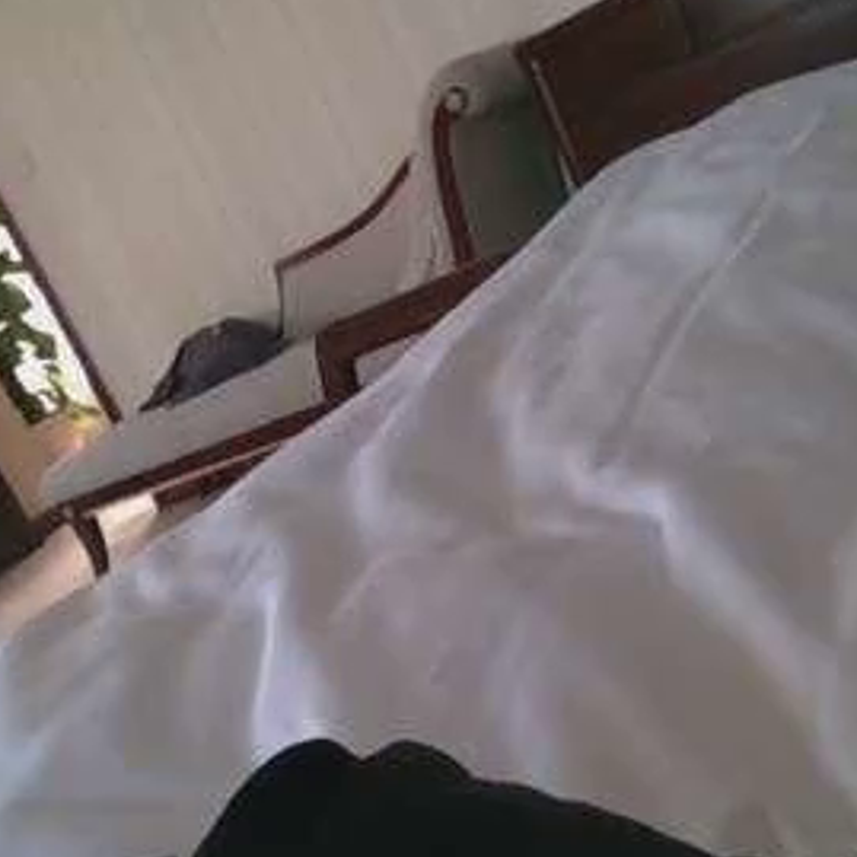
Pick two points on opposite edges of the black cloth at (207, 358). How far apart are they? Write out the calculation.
Actual size ≈ 41.9 cm
Edges: (157, 382), (269, 329)
Size in pixels = √((269 − 157)² + (382 − 329)²) = 124 px
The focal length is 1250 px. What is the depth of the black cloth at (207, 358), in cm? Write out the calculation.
Distance from the camera = focal length × actual size ÷ size in pixels = 1250 × 41.9 ÷ 124 = 422.4 cm
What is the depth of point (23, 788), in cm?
42.5
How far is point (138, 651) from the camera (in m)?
0.505
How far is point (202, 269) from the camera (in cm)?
418.7
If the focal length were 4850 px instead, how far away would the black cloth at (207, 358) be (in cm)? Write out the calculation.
Distance from the camera = focal length × actual size ÷ size in pixels = 4850 × 41.9 ÷ 124 = 1638.8 cm
